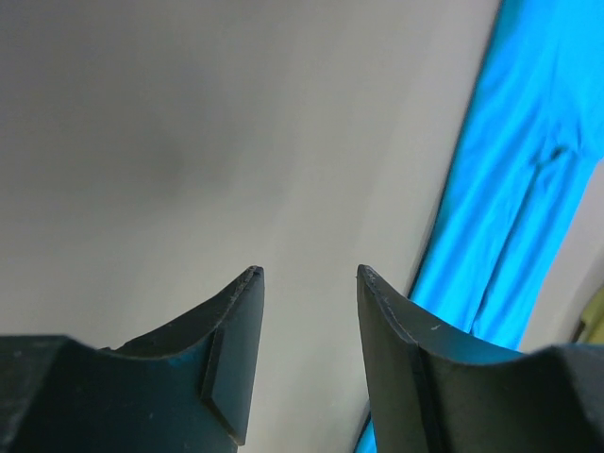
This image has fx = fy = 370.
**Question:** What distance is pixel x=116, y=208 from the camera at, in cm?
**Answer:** 16.1 centimetres

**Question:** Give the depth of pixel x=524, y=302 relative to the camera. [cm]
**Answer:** 38.8 centimetres

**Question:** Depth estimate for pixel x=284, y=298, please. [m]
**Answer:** 0.231 metres

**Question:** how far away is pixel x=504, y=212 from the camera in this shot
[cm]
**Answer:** 29.3 centimetres

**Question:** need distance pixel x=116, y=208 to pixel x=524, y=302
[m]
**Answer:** 0.397 metres

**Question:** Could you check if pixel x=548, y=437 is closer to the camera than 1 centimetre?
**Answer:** no

